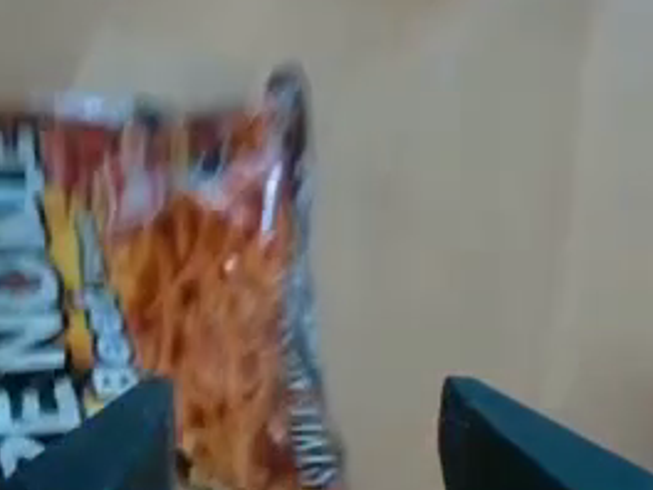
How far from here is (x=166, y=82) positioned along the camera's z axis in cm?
22.5

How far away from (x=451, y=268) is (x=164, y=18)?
110mm

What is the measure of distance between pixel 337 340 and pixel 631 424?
0.247ft

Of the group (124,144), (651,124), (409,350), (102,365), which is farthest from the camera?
(651,124)

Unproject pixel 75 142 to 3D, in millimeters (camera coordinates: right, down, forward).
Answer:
(-55, -23, 172)

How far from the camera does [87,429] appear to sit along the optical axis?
8.4 cm

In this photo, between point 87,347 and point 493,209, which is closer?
point 87,347

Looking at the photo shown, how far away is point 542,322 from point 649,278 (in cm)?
3.4

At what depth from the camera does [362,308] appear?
207 mm

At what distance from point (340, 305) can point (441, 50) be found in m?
0.09

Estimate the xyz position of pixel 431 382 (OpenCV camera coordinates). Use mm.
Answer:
(25, 34, 202)

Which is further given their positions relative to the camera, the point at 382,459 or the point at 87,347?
the point at 382,459

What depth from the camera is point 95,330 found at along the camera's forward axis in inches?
6.07

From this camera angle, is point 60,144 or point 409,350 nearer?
point 60,144

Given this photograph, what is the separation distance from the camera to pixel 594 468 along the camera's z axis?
0.262ft

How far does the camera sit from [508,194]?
0.23m

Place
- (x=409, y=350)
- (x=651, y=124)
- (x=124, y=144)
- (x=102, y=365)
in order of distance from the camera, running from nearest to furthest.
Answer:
(x=102, y=365)
(x=124, y=144)
(x=409, y=350)
(x=651, y=124)

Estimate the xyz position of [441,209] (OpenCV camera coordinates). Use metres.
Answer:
(0.030, -0.010, 0.223)

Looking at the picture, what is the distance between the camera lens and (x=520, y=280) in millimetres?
218

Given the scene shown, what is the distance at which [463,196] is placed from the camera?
0.740 feet

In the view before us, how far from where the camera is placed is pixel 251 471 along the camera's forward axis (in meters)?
0.15

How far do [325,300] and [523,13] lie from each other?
116mm

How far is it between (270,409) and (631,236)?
12.5 cm
